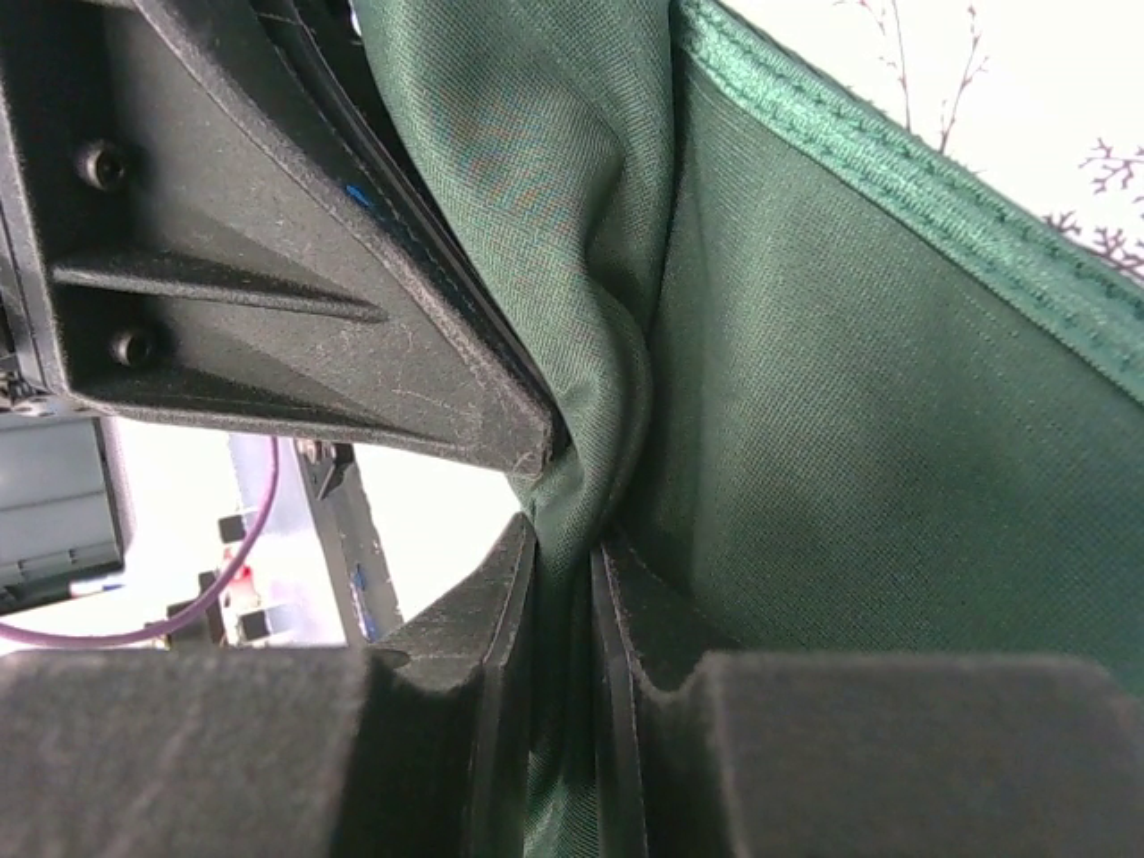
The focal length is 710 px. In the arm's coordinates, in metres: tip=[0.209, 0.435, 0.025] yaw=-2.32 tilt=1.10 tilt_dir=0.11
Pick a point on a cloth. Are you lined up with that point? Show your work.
Cloth: at (848, 385)
Going straight down, the gripper lands at: (576, 524)
Gap right in the image ≈ 0.060 m
Gap up in the image ≈ 0.040 m
Image right, in the arm's axes = (cos(yaw), sin(yaw)) = (cos(-2.32), sin(-2.32)) = (-0.681, -0.732)
Image up, in the arm's axes = (-sin(yaw), cos(yaw)) = (0.732, -0.681)
Move = gap right * image right + gap up * image up = 0.060 * (-0.681, -0.732) + 0.040 * (0.732, -0.681) = (-0.012, -0.071) m
Goal = tip + move = (0.209, 0.435) + (-0.012, -0.071) = (0.197, 0.364) m
Length of the move = sqrt((-0.012)^2 + (-0.071)^2) = 0.072 m
Lined up (within 0.02 m)? 0.072 >= 0.02, so no
